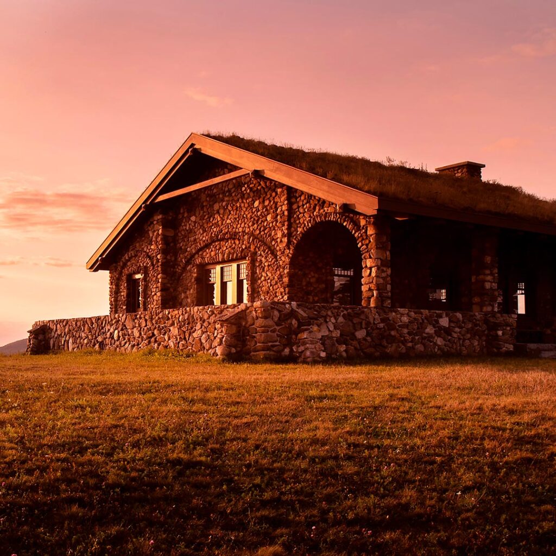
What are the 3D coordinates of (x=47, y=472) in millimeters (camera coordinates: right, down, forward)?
(-2384, 2007, 6938)

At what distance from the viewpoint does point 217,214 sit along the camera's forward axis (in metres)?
23.3

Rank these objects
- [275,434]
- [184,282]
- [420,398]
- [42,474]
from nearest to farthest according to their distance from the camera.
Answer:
[42,474] → [275,434] → [420,398] → [184,282]

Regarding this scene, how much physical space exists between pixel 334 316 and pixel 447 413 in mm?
6444

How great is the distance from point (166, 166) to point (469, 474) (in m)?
18.7

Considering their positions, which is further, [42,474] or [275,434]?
[275,434]

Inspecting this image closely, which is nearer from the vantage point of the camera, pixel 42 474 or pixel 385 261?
pixel 42 474

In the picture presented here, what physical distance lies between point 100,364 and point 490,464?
11.4 m

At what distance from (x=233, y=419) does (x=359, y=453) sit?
6.04 ft

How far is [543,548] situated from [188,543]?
3.40 metres

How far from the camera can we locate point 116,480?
6.80 meters

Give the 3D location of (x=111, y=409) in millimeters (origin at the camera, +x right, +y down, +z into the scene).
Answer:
(-2341, 1845, 9438)

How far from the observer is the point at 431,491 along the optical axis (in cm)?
710

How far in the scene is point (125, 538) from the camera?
5.98 meters

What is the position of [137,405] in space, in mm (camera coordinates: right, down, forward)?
(-2020, 1833, 9656)

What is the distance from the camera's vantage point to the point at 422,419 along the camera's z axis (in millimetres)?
9078

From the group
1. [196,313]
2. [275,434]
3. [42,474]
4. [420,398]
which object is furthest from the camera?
[196,313]

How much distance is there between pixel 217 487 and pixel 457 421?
378 centimetres

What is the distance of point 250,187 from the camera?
71.9 ft

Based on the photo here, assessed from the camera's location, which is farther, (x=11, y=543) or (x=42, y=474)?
(x=42, y=474)

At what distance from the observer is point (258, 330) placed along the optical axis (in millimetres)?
15266

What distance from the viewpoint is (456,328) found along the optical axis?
59.3 feet

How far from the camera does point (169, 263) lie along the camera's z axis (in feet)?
82.5
